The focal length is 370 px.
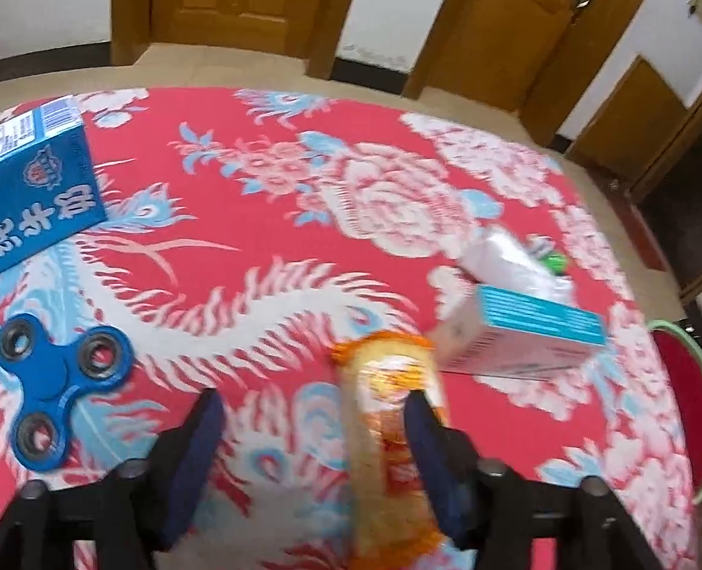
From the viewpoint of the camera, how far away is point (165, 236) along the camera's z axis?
172 mm

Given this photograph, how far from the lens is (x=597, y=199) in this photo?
5.928 feet

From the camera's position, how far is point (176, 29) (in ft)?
4.284

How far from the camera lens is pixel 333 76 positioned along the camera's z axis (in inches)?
57.78

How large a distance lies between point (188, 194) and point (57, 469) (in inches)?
6.22

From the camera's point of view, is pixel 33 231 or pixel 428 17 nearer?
pixel 33 231

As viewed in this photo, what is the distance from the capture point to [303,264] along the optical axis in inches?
7.39

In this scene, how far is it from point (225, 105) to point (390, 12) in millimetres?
1412

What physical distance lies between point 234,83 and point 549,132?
170.3 centimetres

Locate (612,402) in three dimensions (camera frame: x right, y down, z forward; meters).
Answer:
(0.189, 0.080, 0.205)

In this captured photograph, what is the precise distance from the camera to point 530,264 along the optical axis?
0.655 ft

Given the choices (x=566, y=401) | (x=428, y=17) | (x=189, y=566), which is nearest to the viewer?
(x=189, y=566)

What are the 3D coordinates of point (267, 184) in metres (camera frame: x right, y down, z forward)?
(-0.049, -0.061, 0.212)

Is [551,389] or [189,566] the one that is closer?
[189,566]

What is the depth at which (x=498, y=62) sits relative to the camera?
1.676 meters

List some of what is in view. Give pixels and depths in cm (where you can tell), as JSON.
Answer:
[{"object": "orange snack packet", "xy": [383, 384], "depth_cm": 13.9}, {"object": "blue fidget spinner", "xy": [59, 378], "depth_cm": 10.9}, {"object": "red flowered tablecloth", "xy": [263, 240], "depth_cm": 18.8}, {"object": "tissue pack", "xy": [509, 264], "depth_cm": 20.1}, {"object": "blue milk carton", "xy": [5, 192]}, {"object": "green toy", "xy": [551, 258]}]

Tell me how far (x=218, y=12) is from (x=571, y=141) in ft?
6.808

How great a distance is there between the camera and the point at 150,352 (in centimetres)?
13.8
